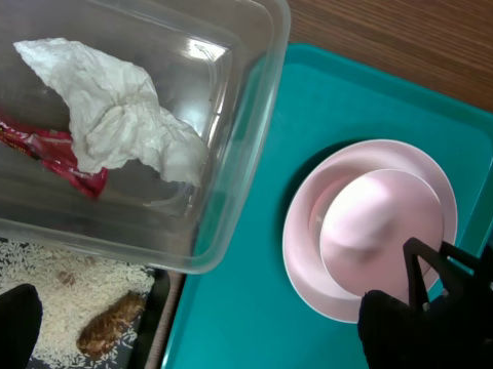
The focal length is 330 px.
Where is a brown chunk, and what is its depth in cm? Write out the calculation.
Position in the image: (103, 331)
Edges: (99, 314), (121, 333)
Apparent size = sqrt((121 - 99)**2 + (333 - 314)**2) = 29 px
True size ~ 2.6 cm
Distance = focal length * true size / apparent size = 330 * 2.6 / 29 = 29.6 cm
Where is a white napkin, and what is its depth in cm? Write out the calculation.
Position in the image: (125, 129)
Edges: (74, 141), (150, 78)
Apparent size = sqrt((150 - 74)**2 + (141 - 78)**2) = 99 px
True size ~ 8.0 cm
Distance = focal length * true size / apparent size = 330 * 8.0 / 99 = 26.7 cm
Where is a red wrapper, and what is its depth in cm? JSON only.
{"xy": [46, 144], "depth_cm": 25.5}
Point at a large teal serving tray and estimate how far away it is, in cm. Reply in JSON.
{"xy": [247, 326], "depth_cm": 34.6}
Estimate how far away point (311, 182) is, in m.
0.312
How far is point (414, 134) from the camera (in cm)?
34.0
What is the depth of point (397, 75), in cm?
33.1
